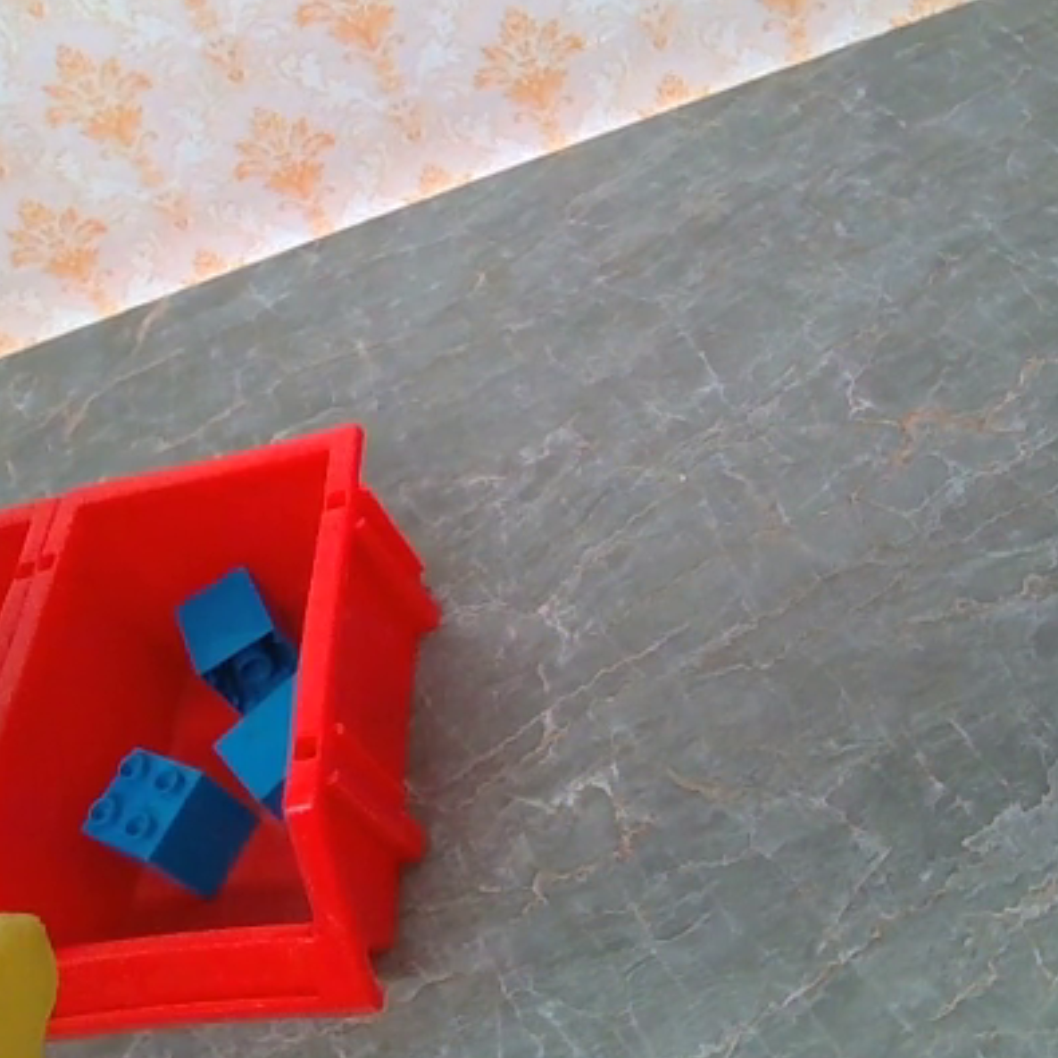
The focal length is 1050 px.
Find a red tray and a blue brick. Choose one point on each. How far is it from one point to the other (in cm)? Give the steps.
Red tray: at (1, 649), depth: about 34.3 cm
Blue brick: at (162, 812), depth: about 33.4 cm
Difference in the image plane: about 7.7 cm
Depth difference = 34.3 - 33.4 = 0.9 cm
Total distance = sqrt(difference in the image plane^2 + depth difference^2) = sqrt(7.7^2 + 0.9^2) = 7.8 cm
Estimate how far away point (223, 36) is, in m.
0.522
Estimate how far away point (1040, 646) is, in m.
0.325
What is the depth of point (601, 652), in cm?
37.0
